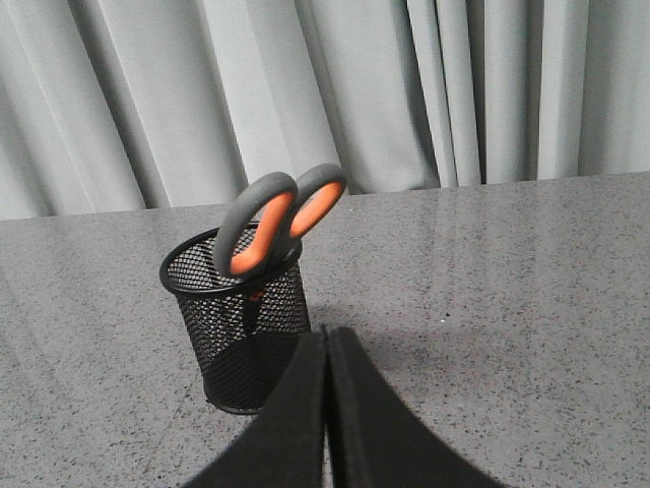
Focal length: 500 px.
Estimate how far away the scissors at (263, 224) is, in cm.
24.8
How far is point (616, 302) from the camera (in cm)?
36.3
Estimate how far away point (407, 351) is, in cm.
34.9
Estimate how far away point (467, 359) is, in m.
0.33
